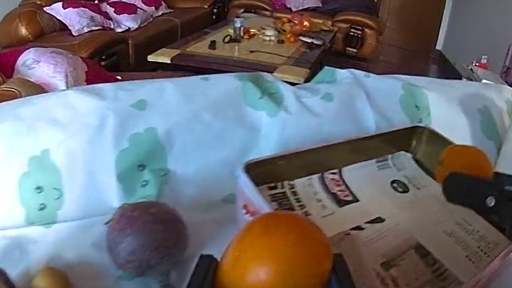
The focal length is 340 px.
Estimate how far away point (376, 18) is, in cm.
309.2
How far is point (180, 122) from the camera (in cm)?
26.9
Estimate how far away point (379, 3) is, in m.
3.751
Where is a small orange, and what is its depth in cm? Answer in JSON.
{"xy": [272, 273], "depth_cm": 9.9}
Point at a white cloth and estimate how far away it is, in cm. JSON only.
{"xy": [17, 185], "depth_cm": 22.5}
